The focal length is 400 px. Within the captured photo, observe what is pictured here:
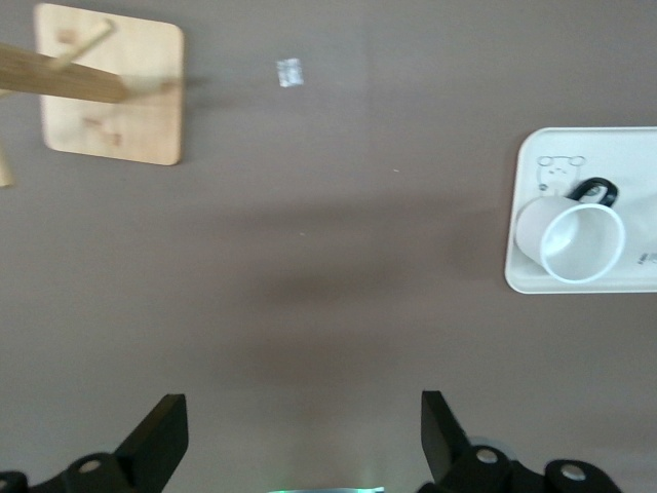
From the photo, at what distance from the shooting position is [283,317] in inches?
22.15

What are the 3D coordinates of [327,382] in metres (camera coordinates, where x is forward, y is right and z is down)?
(0.594, -0.006, 0.197)

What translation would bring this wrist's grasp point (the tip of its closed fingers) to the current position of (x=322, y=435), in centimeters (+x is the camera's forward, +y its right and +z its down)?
(45.8, -0.4, 22.9)

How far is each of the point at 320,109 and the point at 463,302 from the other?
324 millimetres

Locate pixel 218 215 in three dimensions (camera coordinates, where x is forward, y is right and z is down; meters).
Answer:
(0.519, -0.148, -0.046)

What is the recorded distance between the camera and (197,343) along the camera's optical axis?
0.57 meters

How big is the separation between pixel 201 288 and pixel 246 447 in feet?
0.91

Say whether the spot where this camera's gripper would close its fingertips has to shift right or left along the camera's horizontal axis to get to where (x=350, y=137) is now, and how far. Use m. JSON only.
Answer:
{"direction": "right", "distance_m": 0.034}

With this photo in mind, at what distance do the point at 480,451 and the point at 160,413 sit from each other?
10.1cm

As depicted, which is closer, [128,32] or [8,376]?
[128,32]

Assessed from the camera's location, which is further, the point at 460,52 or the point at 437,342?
the point at 437,342

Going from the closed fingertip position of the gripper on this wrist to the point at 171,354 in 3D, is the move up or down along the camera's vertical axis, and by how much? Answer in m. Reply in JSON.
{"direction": "down", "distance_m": 0.090}

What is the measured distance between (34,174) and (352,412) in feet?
1.80

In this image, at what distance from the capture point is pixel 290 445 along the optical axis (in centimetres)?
62.8

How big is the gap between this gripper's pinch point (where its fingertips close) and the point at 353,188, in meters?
0.38

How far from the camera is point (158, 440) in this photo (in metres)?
0.12

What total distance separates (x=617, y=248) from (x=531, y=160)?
143 mm

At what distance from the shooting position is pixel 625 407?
2.008ft

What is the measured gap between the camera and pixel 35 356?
1.897 feet

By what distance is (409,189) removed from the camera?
20.15 inches

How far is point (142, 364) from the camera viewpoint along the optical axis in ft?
1.91

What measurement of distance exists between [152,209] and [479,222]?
43.0 cm

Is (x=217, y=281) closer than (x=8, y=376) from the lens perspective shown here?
Yes

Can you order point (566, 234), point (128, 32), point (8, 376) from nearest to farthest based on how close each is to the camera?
1. point (128, 32)
2. point (566, 234)
3. point (8, 376)

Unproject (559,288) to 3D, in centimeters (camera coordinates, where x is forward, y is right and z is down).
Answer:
(55.1, 31.8, 5.2)

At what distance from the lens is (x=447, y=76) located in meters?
0.47

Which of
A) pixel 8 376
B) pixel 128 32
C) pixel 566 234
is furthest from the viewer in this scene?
pixel 8 376
